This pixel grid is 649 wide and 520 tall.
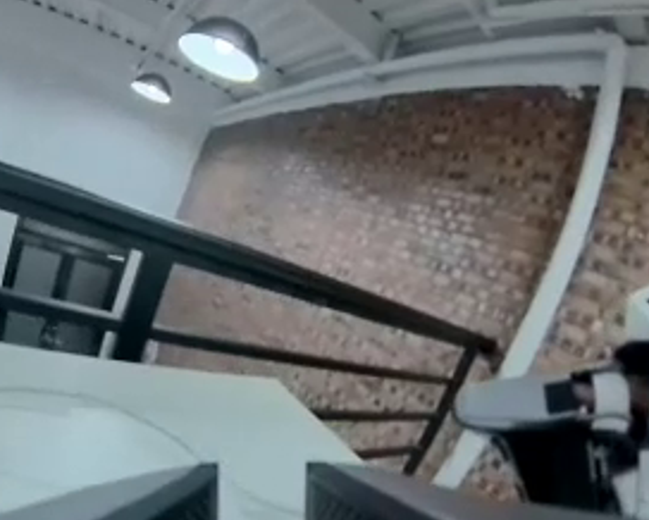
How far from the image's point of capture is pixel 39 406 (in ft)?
0.97

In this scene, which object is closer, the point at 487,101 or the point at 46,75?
the point at 487,101

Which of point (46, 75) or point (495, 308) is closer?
point (495, 308)

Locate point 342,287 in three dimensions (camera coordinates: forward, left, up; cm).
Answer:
(97.4, -4.9, -7.3)

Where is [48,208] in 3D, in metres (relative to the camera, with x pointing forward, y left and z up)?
(0.502, 0.469, 0.099)

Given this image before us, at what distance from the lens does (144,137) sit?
4.54 metres

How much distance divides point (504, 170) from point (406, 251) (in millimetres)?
709

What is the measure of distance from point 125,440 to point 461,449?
154.2 centimetres

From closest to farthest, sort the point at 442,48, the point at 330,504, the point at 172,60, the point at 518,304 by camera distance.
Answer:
the point at 330,504
the point at 518,304
the point at 442,48
the point at 172,60

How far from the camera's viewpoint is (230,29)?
1.72m

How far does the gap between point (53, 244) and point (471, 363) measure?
5161mm

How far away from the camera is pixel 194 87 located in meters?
4.86

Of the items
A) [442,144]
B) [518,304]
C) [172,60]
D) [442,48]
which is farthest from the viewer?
[172,60]

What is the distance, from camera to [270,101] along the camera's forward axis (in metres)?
3.89

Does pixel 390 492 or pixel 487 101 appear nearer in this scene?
pixel 390 492

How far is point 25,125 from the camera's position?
3410 millimetres

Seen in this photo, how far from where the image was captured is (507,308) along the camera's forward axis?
168.1 centimetres

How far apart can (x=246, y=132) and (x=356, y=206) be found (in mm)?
2412

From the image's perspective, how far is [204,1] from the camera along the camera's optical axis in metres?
2.97

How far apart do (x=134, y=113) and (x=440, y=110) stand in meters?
4.10

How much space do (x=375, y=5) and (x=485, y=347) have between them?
2514mm

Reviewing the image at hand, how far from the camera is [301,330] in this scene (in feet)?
8.53

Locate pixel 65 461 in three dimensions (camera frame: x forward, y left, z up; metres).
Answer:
(0.247, 0.235, -0.190)
